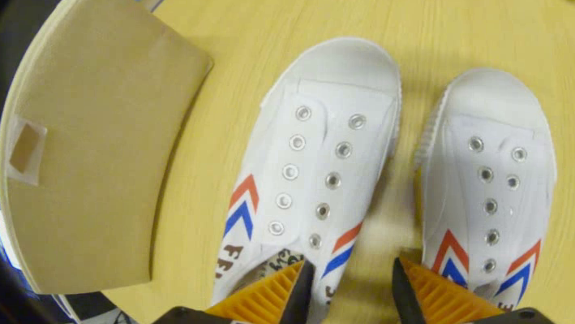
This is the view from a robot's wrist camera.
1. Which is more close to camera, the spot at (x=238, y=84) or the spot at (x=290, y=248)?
The spot at (x=290, y=248).
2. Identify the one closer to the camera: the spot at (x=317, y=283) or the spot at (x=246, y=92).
The spot at (x=317, y=283).
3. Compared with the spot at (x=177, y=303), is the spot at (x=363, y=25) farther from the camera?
Nope.
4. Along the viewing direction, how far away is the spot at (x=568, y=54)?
11.1 cm.
